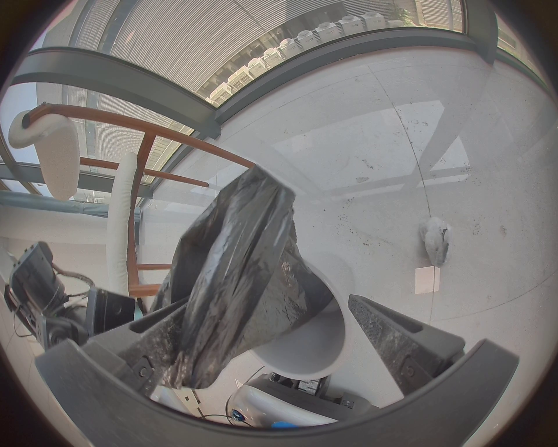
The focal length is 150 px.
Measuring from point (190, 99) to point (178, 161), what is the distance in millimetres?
600

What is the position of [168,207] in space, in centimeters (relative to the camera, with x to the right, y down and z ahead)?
(-93.4, -13.9, 111.4)

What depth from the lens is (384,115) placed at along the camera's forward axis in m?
0.33

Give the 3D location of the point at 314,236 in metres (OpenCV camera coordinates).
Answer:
(0.108, 0.037, 0.437)

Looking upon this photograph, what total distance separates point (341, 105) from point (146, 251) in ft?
7.80

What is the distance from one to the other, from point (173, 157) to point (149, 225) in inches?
40.25

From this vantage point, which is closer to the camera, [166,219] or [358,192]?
[358,192]

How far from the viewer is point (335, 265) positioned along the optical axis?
1.304 ft

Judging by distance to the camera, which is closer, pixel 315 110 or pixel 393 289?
pixel 393 289

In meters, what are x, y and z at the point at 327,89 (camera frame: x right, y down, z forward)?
(0.182, -0.496, 0.424)

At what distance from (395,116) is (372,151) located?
145 millimetres

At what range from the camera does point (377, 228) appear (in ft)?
1.13

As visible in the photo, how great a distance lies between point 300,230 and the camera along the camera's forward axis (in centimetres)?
46.5

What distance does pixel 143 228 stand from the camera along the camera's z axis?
170.1cm

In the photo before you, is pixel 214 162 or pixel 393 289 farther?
pixel 214 162

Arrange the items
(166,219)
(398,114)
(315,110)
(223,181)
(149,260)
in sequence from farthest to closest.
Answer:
(149,260) > (166,219) > (223,181) > (315,110) > (398,114)

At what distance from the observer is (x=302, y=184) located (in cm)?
46.7

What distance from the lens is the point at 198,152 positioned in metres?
0.87

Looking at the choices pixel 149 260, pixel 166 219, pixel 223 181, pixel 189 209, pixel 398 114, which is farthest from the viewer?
pixel 149 260

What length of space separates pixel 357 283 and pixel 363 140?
1.318 ft

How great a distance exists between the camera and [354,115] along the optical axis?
0.38m

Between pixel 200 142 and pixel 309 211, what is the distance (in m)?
0.38

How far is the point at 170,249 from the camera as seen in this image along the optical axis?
1.04m
